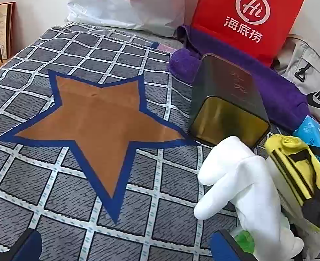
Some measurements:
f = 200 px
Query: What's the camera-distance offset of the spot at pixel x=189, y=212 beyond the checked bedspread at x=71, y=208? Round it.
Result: 3 centimeters.
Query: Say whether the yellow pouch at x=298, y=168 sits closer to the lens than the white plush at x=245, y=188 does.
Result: No.
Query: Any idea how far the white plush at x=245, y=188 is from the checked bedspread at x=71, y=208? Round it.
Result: 13 centimeters.
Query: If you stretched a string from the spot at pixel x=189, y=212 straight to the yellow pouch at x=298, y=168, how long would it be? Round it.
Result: 12 centimeters.
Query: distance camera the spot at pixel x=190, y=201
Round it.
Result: 17 centimeters.
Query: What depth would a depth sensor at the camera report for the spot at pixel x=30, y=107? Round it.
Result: 18 centimeters.
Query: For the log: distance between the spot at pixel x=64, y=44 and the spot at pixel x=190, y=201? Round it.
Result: 30 centimeters.
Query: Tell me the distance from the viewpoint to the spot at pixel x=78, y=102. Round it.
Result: 21 centimeters.
